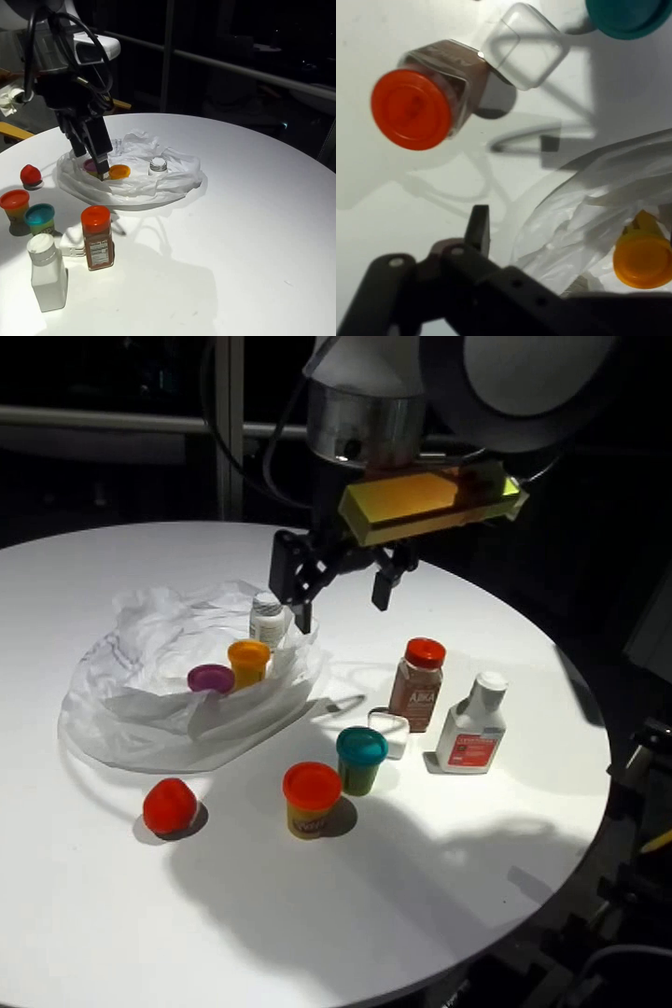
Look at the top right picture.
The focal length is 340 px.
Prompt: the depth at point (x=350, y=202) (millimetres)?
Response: 354 millimetres

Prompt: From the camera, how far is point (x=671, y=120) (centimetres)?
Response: 26.8 centimetres

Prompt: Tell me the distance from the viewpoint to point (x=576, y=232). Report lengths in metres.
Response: 0.263 metres

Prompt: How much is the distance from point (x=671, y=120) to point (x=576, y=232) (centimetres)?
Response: 11.7 centimetres

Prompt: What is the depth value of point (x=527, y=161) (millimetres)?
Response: 303 millimetres

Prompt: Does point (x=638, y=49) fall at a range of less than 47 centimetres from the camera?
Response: Yes

